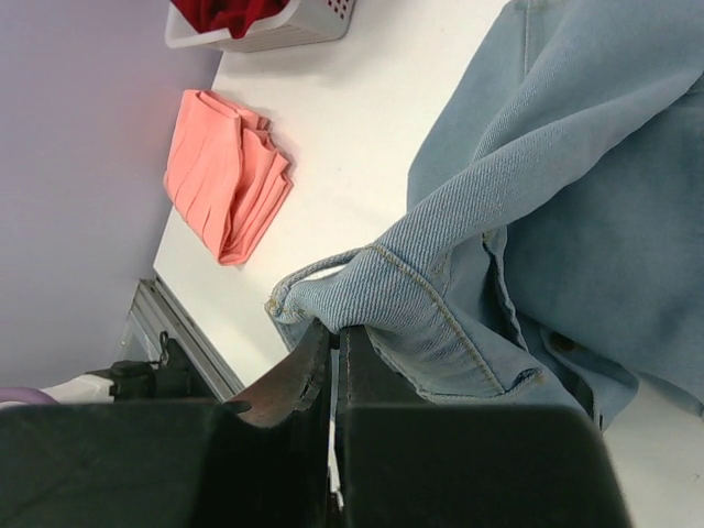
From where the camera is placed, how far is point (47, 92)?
0.651m

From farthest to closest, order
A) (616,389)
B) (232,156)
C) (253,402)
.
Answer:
(232,156), (616,389), (253,402)

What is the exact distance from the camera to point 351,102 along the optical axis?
517mm

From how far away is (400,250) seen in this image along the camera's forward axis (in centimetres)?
13.1

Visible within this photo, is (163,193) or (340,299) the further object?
(163,193)

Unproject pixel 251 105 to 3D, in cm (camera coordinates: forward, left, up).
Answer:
(66.5, 15.8, 24.9)

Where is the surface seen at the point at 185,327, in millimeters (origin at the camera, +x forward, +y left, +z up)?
(725, 282, -100)

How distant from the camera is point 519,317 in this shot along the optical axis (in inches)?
12.13

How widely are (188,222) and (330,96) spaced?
292 mm

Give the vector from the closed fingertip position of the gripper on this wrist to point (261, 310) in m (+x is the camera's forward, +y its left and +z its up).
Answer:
(0.436, 0.120, -0.039)

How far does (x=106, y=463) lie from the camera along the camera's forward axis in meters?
0.031

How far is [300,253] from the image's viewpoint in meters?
0.545

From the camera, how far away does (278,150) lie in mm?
601

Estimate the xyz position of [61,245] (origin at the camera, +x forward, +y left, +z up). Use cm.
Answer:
(75.2, 51.2, 3.7)

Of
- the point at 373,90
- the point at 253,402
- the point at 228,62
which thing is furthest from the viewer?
the point at 228,62

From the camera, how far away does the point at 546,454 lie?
0.031 m

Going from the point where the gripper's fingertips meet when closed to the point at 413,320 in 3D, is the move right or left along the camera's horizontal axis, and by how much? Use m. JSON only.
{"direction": "right", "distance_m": 0.024}

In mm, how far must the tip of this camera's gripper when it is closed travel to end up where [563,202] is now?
208

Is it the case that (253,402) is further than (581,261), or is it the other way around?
(581,261)

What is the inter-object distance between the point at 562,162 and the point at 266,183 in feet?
1.522

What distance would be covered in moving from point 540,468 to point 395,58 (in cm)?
51.0

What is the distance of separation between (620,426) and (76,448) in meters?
0.345

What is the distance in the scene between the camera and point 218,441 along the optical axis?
3.3cm

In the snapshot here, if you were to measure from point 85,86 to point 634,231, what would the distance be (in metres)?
0.769

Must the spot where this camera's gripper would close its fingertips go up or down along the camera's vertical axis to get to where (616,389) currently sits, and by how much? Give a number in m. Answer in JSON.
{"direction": "down", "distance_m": 0.059}

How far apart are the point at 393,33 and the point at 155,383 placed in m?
0.564
